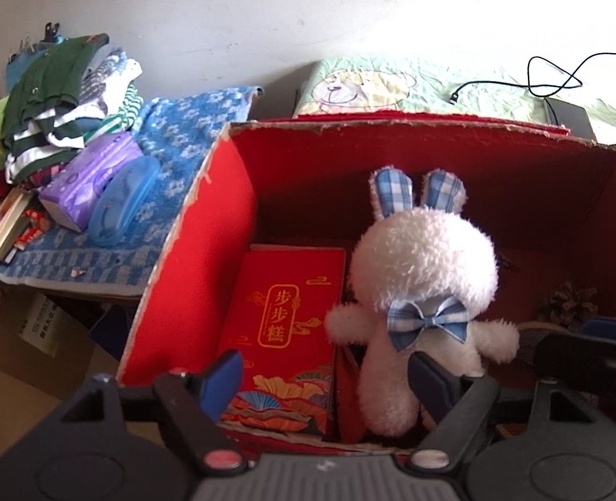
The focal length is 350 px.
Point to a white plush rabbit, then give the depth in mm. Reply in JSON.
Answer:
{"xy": [421, 278], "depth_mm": 154}

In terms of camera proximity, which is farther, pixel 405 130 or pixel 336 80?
pixel 336 80

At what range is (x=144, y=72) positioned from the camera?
63.8 centimetres

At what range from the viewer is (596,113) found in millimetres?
388

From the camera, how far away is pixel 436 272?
15.2cm

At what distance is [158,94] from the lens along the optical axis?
0.69m

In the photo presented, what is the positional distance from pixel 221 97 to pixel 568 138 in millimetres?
532

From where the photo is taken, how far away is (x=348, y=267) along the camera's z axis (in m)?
0.26

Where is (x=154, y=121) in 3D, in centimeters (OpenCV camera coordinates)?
(-27.8, -23.4, 56.6)

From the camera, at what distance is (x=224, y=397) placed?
0.11 m

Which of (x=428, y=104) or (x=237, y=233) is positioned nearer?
(x=237, y=233)

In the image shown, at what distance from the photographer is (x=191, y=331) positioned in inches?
7.59

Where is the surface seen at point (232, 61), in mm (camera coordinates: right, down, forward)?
(-151, -369, 609)

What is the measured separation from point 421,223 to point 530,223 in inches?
5.77

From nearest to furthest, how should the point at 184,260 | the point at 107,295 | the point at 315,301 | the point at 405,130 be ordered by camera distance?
the point at 184,260, the point at 405,130, the point at 315,301, the point at 107,295

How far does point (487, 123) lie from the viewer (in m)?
0.19

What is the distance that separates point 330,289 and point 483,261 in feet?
0.35

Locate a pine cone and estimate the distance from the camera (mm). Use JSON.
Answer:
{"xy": [569, 301], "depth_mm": 198}

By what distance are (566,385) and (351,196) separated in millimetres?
209

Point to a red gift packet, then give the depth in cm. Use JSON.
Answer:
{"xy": [289, 330], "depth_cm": 22.3}

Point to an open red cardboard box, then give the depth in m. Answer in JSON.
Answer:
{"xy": [222, 259], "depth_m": 0.231}
